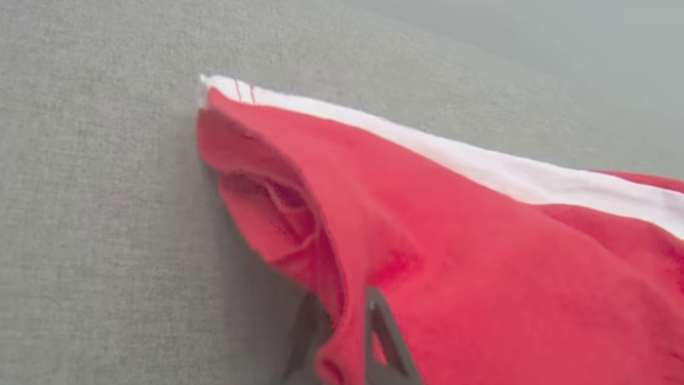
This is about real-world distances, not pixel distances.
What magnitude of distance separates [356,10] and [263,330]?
267mm

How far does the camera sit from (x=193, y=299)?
0.500 ft

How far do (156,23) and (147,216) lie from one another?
0.384ft

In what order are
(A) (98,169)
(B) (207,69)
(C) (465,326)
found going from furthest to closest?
(B) (207,69) → (A) (98,169) → (C) (465,326)

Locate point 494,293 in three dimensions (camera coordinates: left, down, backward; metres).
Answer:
(-0.050, 0.033, -0.159)

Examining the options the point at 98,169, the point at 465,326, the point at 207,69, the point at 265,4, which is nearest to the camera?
the point at 465,326

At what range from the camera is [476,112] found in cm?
32.3

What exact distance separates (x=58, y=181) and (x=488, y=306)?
142 mm

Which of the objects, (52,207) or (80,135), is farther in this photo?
(80,135)

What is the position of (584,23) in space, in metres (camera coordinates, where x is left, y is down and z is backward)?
(-0.345, -0.239, -0.741)

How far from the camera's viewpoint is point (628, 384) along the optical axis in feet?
0.548

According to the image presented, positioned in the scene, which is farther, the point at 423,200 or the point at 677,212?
the point at 677,212

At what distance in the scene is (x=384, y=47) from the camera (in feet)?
1.096

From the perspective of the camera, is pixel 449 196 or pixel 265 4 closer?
pixel 449 196

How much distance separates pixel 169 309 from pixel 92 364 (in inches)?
1.03

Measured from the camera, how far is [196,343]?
144mm

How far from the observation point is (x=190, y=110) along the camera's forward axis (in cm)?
20.9

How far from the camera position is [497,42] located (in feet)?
2.443

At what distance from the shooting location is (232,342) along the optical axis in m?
0.148

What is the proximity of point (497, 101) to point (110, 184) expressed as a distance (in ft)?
0.864

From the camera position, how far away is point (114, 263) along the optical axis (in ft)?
0.491

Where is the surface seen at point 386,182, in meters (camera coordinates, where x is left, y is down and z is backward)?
(-0.015, -0.003, -0.176)
